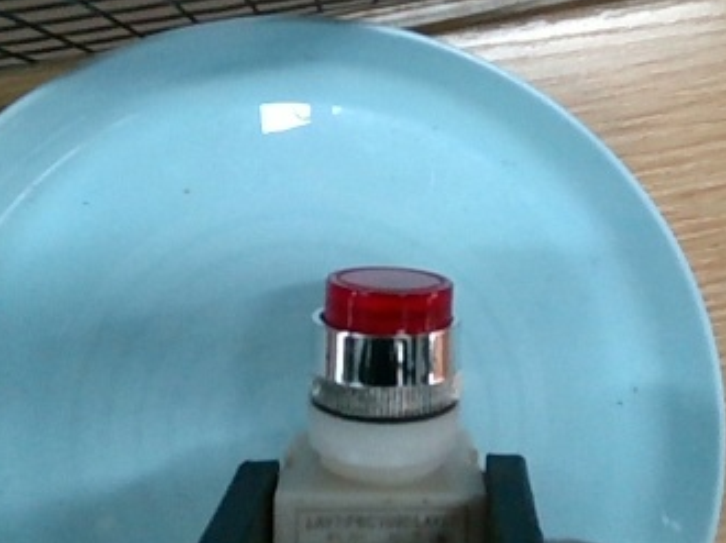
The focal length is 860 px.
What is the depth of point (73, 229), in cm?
18.3
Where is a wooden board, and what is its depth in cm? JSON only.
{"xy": [724, 71], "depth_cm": 20.3}
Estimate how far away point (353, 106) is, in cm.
18.6
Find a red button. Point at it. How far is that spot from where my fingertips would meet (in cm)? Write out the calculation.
Where the fingertips would meet: pixel (382, 507), depth ≈ 16.4 cm
Red button: pixel (381, 302), depth ≈ 14.7 cm
Ahead = object depth - fingertip depth = 14.7 - 16.4 = -1.7 cm
Right of the fingertips ≈ 0.1 cm
Down from the fingertips ≈ -4.2 cm
Distance = √(ahead² + right² + down²) = √((-1.7)² + 0.1² + (-4.2)²) = 4.5 cm
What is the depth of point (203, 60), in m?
0.176
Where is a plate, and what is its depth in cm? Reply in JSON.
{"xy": [80, 330], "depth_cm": 18.6}
